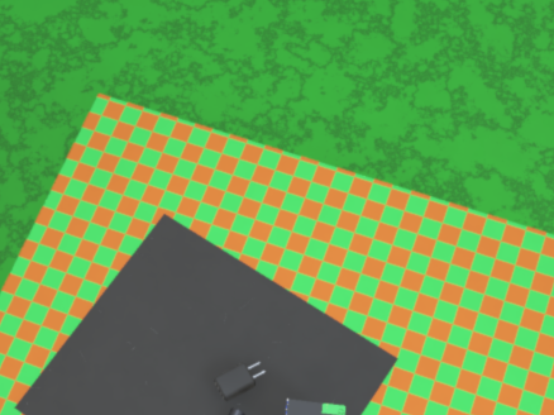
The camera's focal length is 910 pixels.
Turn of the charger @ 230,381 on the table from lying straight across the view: 29 degrees
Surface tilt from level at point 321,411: 0 degrees
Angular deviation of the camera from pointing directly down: 26 degrees
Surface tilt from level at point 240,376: 1 degree
